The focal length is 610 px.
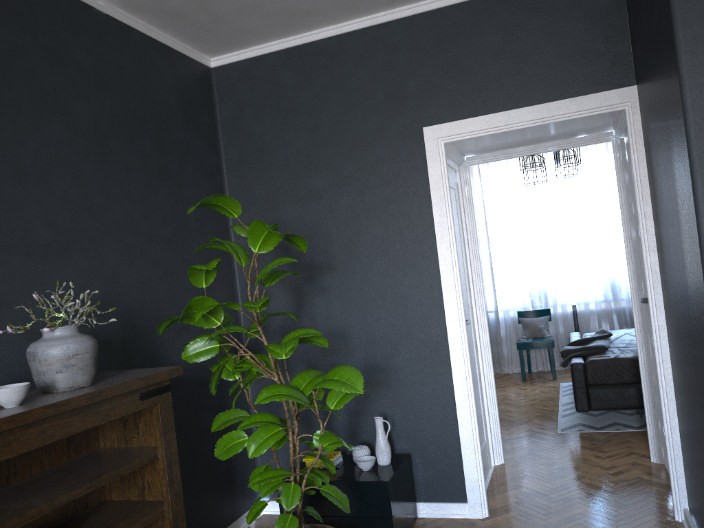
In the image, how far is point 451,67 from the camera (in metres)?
3.51

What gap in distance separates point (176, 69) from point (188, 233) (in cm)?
99

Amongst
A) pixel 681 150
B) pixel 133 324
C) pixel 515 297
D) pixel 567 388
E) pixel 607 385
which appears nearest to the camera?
pixel 681 150

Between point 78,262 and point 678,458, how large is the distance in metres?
3.11

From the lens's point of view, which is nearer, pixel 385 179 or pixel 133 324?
pixel 133 324

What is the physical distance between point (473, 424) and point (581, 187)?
4920mm

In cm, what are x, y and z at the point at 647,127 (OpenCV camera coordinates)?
(144, -71, 298)

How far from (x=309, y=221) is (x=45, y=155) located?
160cm

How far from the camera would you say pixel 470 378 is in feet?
11.5

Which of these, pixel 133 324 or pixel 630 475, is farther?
pixel 630 475

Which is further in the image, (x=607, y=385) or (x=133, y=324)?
(x=607, y=385)

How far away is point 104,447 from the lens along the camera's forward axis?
2.67m

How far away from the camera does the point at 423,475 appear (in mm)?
3638

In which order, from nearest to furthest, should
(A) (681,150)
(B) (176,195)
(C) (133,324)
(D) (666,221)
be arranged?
1. (A) (681,150)
2. (D) (666,221)
3. (C) (133,324)
4. (B) (176,195)

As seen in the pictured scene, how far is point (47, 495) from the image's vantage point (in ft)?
6.78

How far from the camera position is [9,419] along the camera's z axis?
1798 mm

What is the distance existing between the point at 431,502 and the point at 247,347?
1505 mm

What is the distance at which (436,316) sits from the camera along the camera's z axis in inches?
141

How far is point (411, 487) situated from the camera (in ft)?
11.6

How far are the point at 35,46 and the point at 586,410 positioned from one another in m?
4.52

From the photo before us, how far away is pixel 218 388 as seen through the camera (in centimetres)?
369

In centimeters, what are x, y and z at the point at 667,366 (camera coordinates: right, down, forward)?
(163, 48, 315)

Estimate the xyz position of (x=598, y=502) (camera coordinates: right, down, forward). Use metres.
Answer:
(1.42, 1.32, 3.52)
